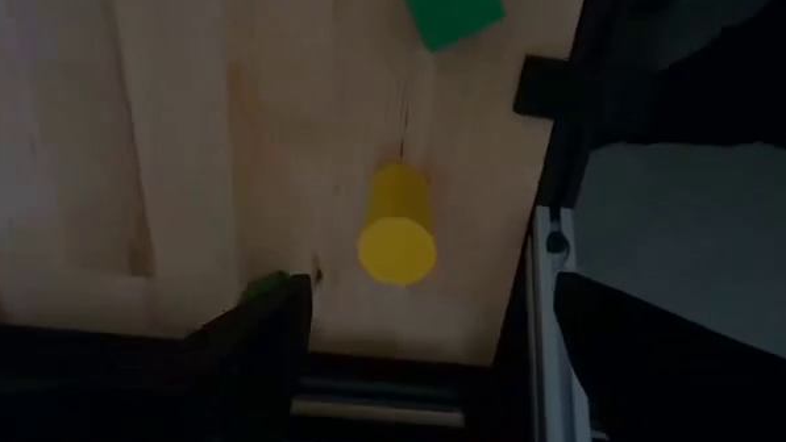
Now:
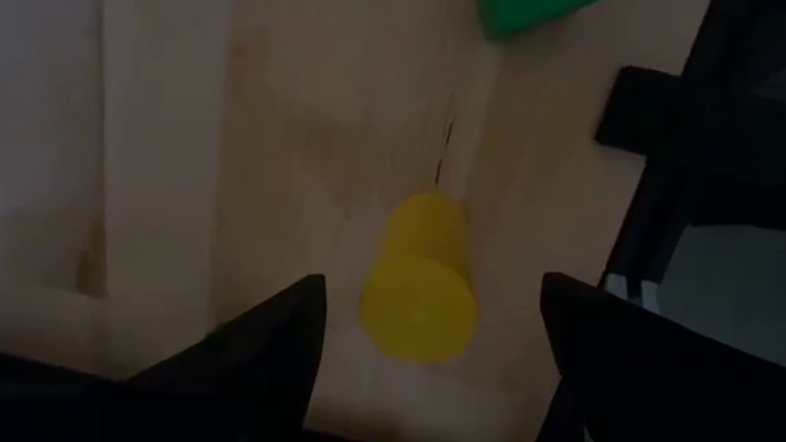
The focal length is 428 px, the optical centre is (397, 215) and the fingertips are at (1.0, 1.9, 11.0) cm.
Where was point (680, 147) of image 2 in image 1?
[573, 112]
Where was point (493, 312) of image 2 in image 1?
[454, 245]
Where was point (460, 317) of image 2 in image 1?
[424, 253]
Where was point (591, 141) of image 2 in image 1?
[512, 112]
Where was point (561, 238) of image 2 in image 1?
[499, 185]
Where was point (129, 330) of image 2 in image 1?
[177, 299]
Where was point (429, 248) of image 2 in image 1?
[400, 211]
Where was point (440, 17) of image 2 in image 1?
[387, 33]
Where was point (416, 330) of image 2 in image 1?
[397, 265]
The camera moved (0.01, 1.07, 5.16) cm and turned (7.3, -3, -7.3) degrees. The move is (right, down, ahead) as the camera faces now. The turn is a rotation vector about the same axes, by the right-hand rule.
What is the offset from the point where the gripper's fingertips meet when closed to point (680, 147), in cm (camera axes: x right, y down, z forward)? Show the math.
Same point in image 1: (573, 112)
Lens distortion: small
With the camera's turn undone = (573, 112) rotated by (-7.3, 3, 7.3) degrees = (604, 191)
Shift in x = 604 - 680 = -76 px
Pixels from centre = 604 - 397 = 207 px
Depth = (focal length · move right - pixels from centre · move ahead) / shift = (428 · 0.01 - 207 · 5.16) / (-76) = (4.28 - 1068.12) / (-76) = -1063.84 / (-76) = 14.0 cm
Right of the camera = (x - centre x) · depth / focal length = (680 - 397) · 14.0 / 428 = 9.3 cm
Down from the camera = (y - centre y) · depth / focal length = (147 - 215) · 14.0 / 428 = -2.2 cm
From the fingertips = (right, down, depth) - fingertips = (9.3, -2.2, 14.0) - (1.0, 1.9, 11.0) = (8.3, -4.1, 3.0) cm
Is that point where the fingertips would close? no
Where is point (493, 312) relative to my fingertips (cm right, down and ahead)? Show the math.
Same point in image 1: (454, 245)
Lens distortion: small
With the camera's turn undone = (454, 245) rotated by (-7.3, 3, 7.3) degrees = (470, 310)
Shift in x = 470 - 493 = -23 px
Pixels from centre = 470 - 397 = 73 px
Depth = (focal length · move right - pixels from centre · move ahead) / shift = (428 · 0.01 - 73 · 5.16) / (-23) = (4.28 - 376.68) / (-23) = -372.4 / (-23) = 16.2 cm
Right of the camera = (x - centre x) · depth / focal length = (493 - 397) · 16.2 / 428 = 3.6 cm
Down from the camera = (y - centre y) · depth / focal length = (312 - 215) · 16.2 / 428 = 3.7 cm
From the fingertips = (right, down, depth) - fingertips = (3.6, 3.7, 16.2) - (1.0, 1.9, 11.0) = (2.6, 1.8, 5.2) cm
Is that point where the fingertips would close? no
